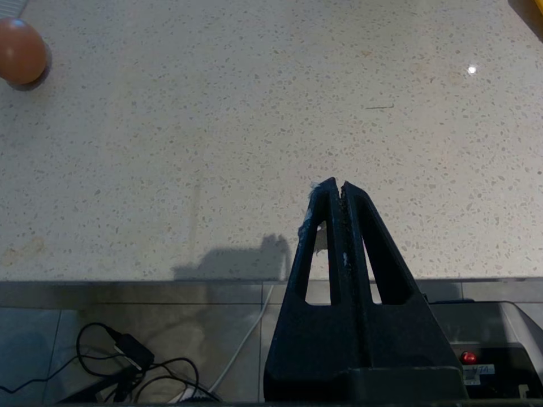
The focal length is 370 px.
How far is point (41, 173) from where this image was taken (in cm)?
33.1

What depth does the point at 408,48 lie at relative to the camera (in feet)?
1.111

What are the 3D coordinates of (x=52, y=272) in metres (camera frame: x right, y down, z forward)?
(-0.172, 0.055, 0.305)

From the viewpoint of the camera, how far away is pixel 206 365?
1.066 metres

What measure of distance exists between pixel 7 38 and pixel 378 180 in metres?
0.335

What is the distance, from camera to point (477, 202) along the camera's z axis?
0.287 meters

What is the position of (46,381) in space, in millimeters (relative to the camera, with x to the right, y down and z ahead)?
(-647, 516, 1111)

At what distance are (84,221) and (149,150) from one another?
0.078 meters

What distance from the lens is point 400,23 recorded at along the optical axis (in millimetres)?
348

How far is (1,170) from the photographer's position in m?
0.335

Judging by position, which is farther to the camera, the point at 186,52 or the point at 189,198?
the point at 186,52

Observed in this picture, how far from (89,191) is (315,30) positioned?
0.251 meters

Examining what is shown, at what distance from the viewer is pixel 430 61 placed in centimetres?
33.2

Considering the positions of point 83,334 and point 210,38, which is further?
point 83,334

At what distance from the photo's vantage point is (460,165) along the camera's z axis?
298 mm

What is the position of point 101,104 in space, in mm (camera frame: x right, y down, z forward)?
(-152, -88, 346)

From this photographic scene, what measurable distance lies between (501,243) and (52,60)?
430mm

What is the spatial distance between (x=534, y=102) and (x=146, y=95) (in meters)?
0.350

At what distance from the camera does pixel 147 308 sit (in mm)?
1146

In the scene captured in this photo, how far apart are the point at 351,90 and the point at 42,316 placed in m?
1.234

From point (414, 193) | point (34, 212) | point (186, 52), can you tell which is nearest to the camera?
point (414, 193)

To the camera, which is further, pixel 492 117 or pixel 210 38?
pixel 210 38

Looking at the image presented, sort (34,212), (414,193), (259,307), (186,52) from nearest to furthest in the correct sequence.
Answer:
1. (414,193)
2. (34,212)
3. (186,52)
4. (259,307)
